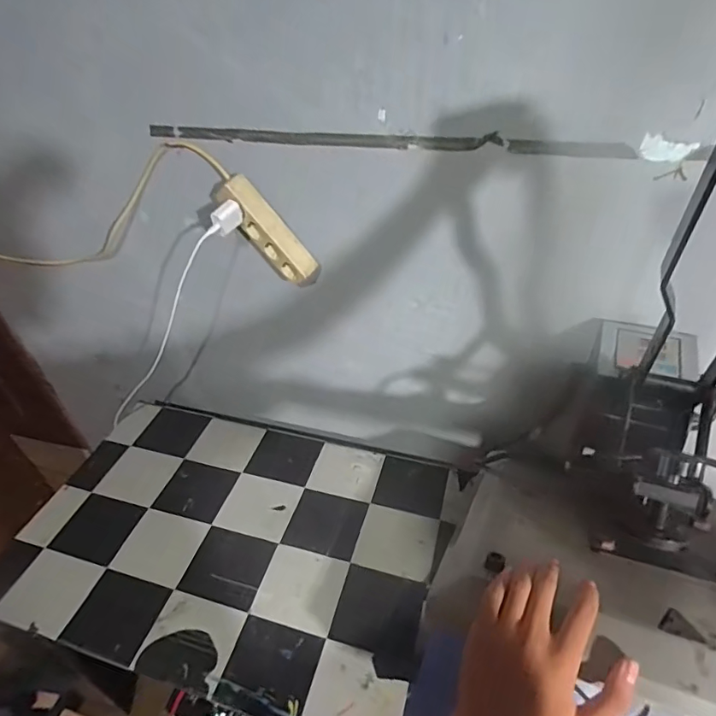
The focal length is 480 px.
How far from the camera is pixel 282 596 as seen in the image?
2.672 ft

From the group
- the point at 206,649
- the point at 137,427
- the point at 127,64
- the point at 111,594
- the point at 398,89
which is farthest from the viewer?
the point at 127,64

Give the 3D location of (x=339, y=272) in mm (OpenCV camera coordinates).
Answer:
(-34, -156, 882)

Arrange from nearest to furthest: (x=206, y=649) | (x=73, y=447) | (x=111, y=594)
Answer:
(x=206, y=649) < (x=111, y=594) < (x=73, y=447)

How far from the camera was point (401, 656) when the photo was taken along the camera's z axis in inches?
29.19

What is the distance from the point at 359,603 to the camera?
2.633 ft

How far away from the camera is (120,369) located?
1.504 metres

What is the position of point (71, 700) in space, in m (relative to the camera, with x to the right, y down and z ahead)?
(-0.638, 0.762, 1.068)

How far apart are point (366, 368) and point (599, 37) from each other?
0.662 m

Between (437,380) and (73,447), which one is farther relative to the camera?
(73,447)

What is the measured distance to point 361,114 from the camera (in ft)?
2.339

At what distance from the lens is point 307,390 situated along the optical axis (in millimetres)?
1121

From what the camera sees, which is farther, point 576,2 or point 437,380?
point 437,380

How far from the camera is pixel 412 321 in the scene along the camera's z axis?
90.3cm

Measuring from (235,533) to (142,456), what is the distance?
0.323 meters

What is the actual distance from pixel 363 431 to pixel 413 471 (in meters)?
0.168

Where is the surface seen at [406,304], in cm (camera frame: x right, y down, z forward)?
(8.9, -9.8, 88.1)

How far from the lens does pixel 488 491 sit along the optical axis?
1.911ft

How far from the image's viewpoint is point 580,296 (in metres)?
0.784

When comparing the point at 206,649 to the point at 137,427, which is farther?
the point at 137,427

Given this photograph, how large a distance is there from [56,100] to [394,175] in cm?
99.9

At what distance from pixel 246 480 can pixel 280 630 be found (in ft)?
1.020

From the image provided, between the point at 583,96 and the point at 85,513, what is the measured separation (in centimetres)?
111.0
